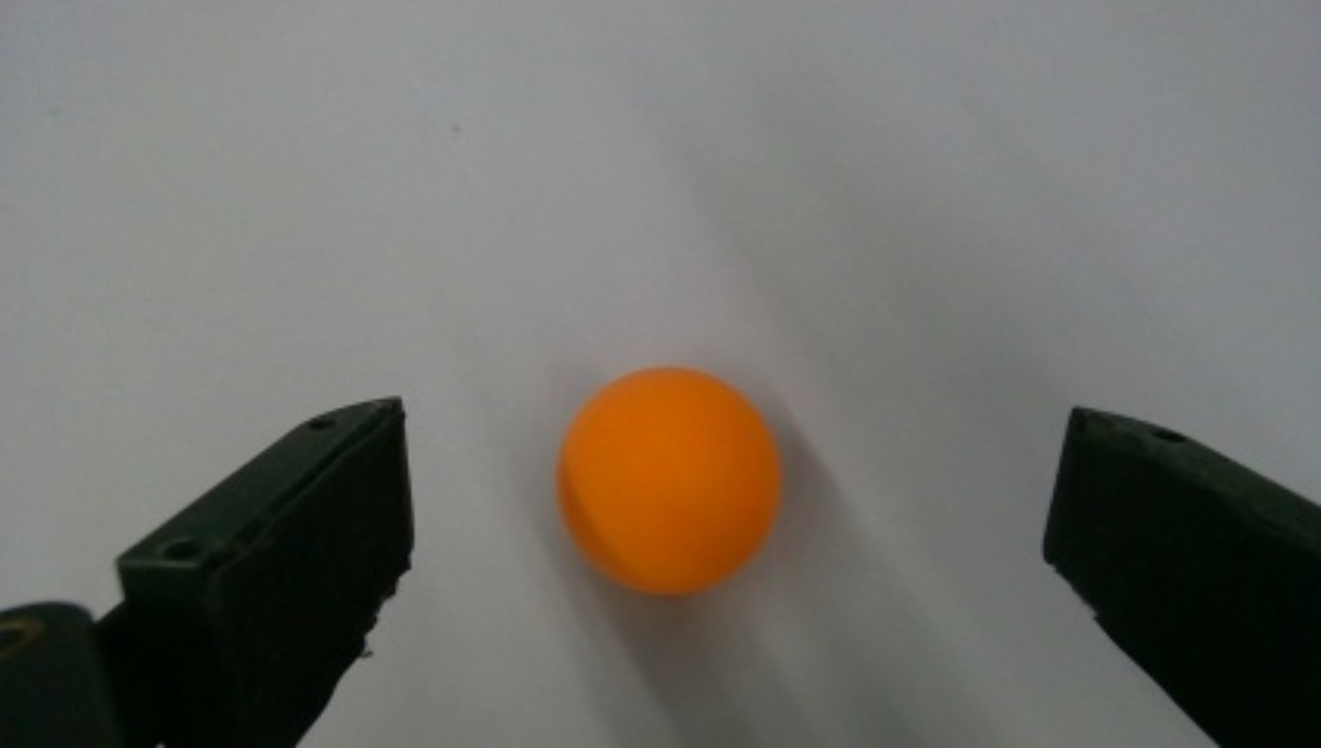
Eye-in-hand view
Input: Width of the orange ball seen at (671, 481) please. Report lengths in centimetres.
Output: 3.8 cm
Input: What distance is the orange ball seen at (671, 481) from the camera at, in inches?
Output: 4.2 in
